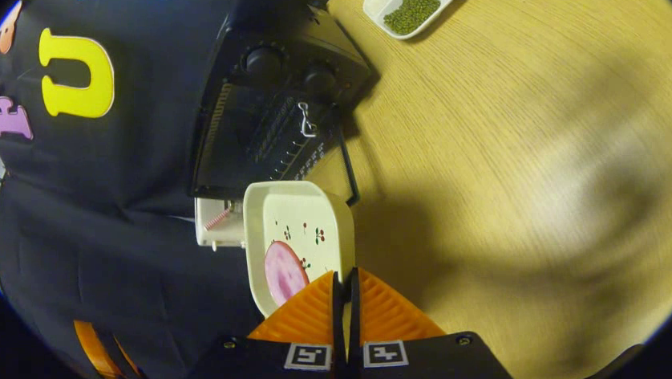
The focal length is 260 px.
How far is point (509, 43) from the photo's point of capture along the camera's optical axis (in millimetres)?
143

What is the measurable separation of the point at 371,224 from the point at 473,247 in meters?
0.13

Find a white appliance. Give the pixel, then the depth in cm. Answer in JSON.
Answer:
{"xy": [217, 224], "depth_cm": 52.1}

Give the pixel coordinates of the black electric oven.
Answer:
(275, 97)

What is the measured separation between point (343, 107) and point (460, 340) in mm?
311

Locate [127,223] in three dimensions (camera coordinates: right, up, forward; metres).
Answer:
(-0.817, -0.176, 0.757)

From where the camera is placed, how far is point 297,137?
0.32 metres

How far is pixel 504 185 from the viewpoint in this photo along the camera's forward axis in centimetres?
16.2

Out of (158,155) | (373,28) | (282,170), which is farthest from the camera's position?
(158,155)

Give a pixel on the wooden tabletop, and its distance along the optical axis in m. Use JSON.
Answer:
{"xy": [532, 137], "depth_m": 0.141}

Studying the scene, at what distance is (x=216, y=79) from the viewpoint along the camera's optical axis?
221 millimetres

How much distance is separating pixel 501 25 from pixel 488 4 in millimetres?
36

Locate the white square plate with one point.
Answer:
[299, 226]

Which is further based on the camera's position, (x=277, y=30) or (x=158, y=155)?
(x=158, y=155)

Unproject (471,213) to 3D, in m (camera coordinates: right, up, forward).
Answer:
(0.108, -0.024, 0.186)

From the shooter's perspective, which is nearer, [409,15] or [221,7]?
[409,15]

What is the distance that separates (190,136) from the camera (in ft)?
0.98

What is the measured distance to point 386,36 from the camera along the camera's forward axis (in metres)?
0.27

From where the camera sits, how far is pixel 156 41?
352 mm

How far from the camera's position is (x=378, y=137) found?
0.28m

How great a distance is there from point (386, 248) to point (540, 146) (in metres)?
0.19
